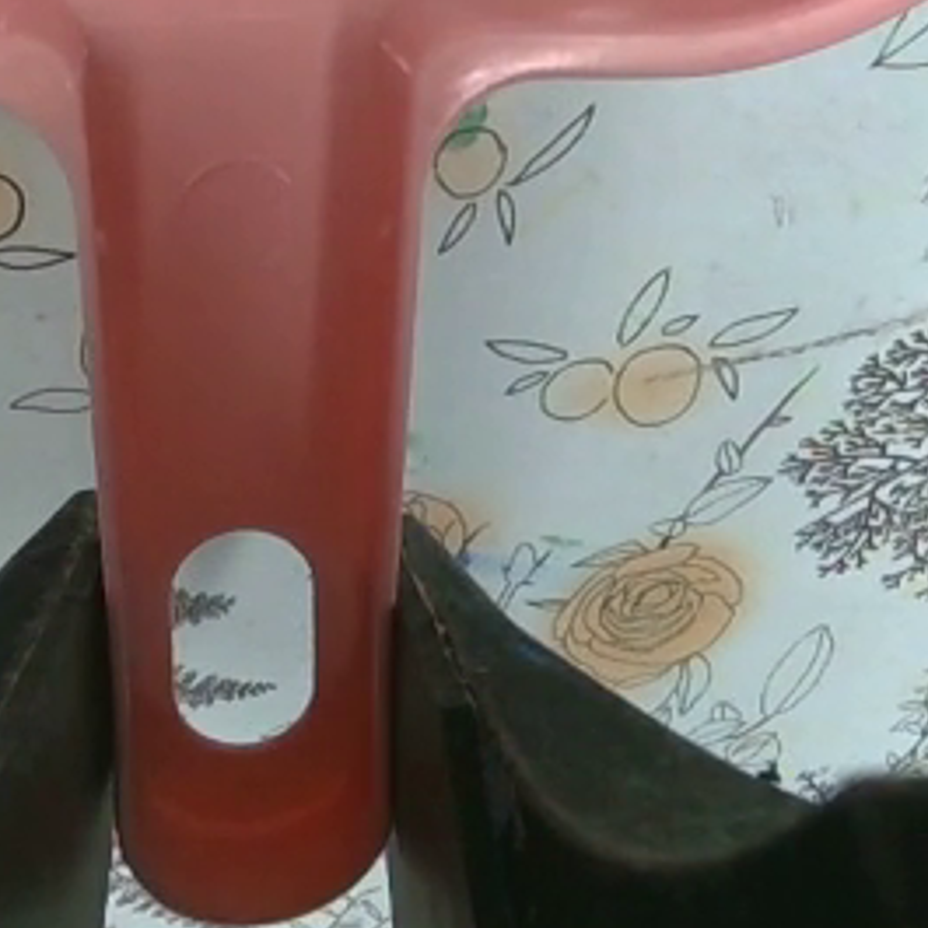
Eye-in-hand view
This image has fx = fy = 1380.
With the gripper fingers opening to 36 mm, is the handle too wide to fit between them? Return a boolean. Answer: false
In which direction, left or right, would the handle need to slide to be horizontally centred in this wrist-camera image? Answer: right
